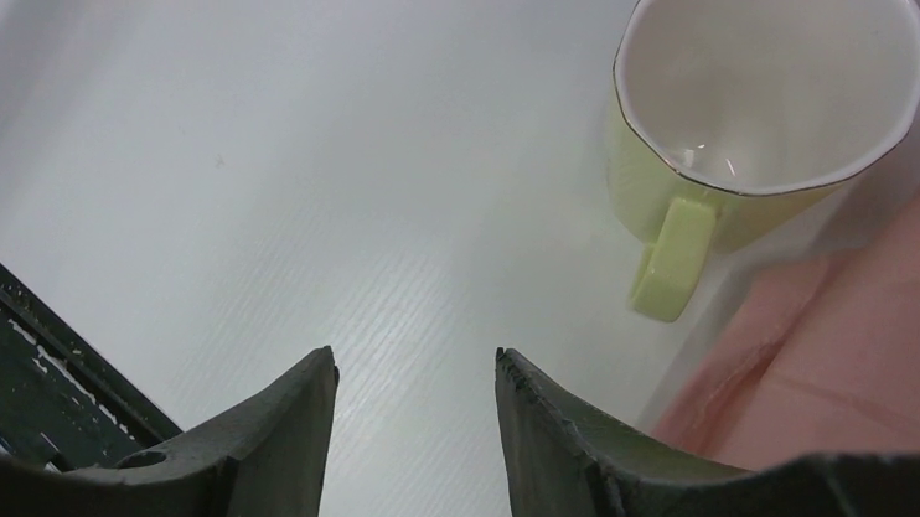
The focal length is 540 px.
**Question:** If you faced the camera, which of your ears, left or right, would be nearer to the pink cloth at pixel <821, 377>?
**Answer:** left

**Question:** To place a caption next to the yellow-green china mug at pixel <770, 87> outside the gap between the yellow-green china mug at pixel <770, 87> and the gripper, should it sit to the right or left of the yellow-green china mug at pixel <770, 87>?
**Answer:** right

**Question:** If the pink cloth at pixel <821, 377> must end up exactly halfway across the photo, which way does it travel, right or left?
**Answer:** left

